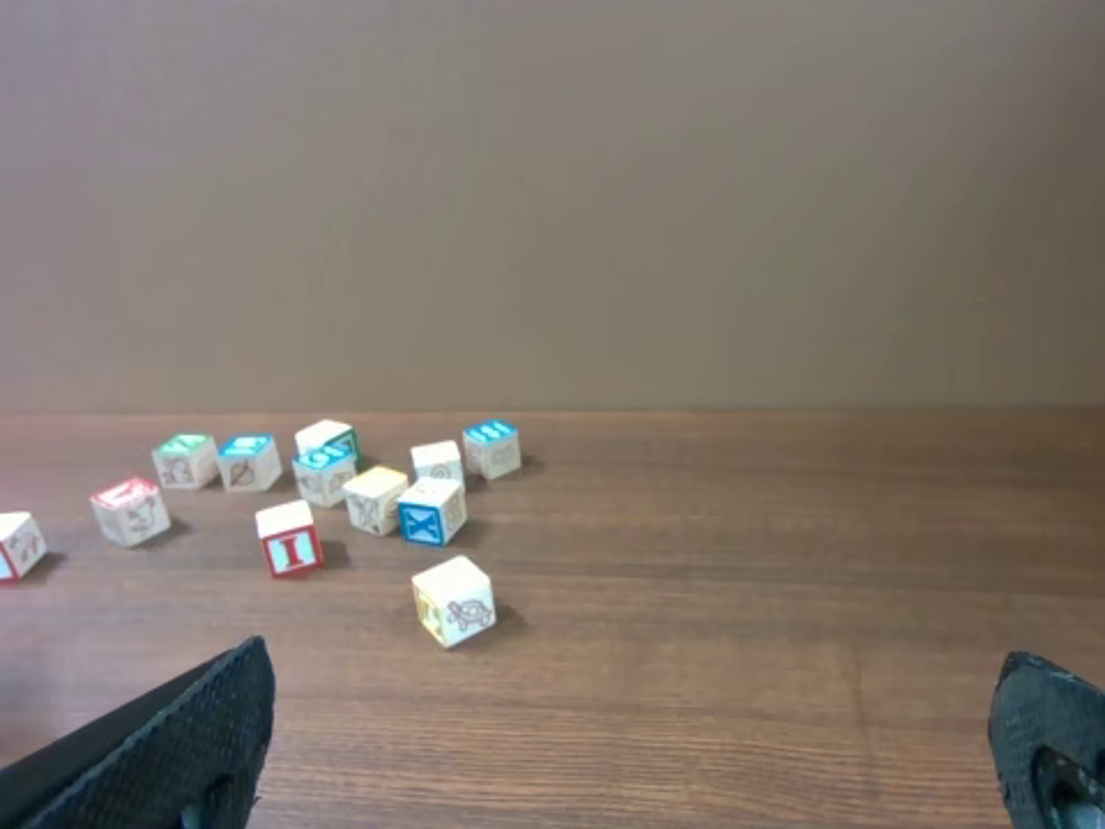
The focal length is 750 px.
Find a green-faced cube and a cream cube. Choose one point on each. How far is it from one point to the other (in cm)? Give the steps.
Green-faced cube: pixel (187, 468), depth ≈ 53.3 cm
Cream cube: pixel (376, 491), depth ≈ 46.8 cm
Gap across the image ≈ 15.9 cm
Depth gap = 53.3 - 46.8 = 6.5 cm
Straight-line distance = √(gap across the image² + depth gap²) = √(15.9² + 6.5²) = 17.2 cm
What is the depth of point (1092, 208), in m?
0.561
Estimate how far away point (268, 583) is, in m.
0.431
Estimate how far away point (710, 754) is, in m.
0.311
